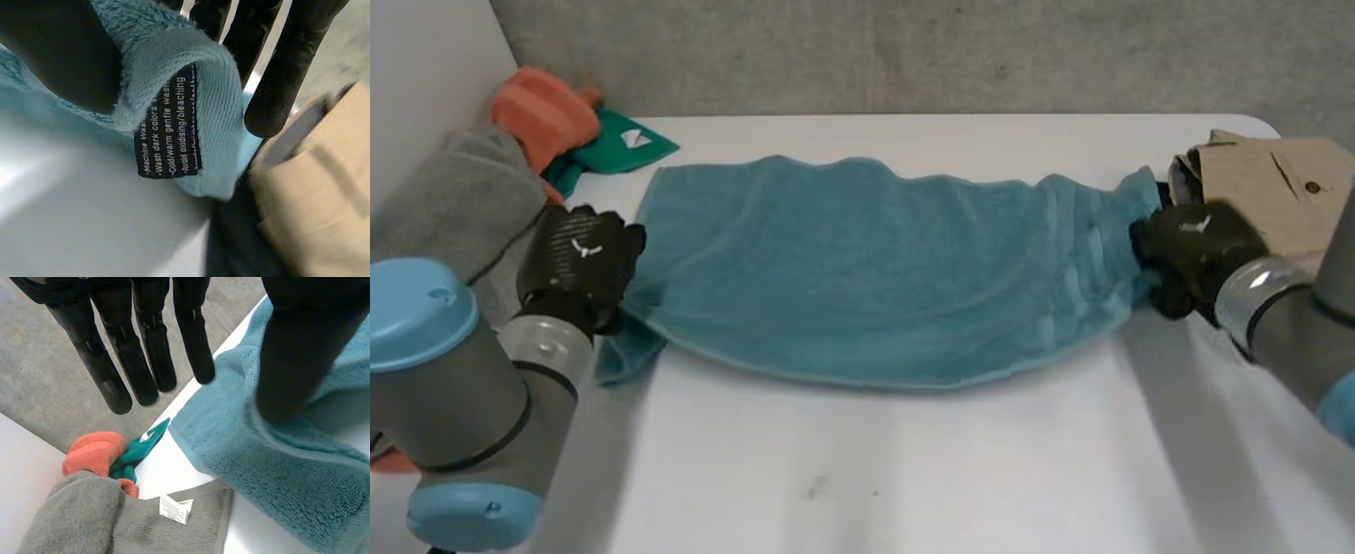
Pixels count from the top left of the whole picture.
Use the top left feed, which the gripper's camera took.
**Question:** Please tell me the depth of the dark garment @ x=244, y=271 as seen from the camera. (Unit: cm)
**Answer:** 18.7 centimeters

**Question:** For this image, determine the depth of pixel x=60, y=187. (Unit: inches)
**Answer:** 6.9 inches

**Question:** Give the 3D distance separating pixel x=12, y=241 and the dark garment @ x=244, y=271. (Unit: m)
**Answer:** 0.129 meters

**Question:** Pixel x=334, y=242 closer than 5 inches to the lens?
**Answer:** no

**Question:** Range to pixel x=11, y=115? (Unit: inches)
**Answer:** 7.4 inches

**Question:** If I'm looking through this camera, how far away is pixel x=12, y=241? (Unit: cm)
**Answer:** 14.1 centimeters

